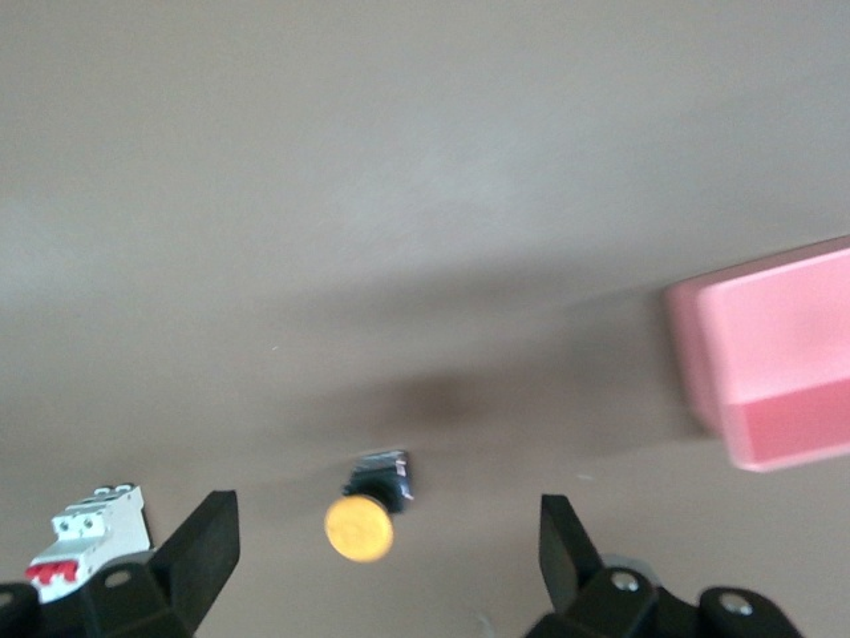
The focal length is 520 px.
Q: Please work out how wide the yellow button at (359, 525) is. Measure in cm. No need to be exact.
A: around 4 cm
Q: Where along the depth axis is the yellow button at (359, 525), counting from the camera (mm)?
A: around 295 mm
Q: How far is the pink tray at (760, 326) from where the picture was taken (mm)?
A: around 339 mm
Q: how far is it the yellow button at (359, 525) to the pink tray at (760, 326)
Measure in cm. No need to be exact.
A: around 29 cm
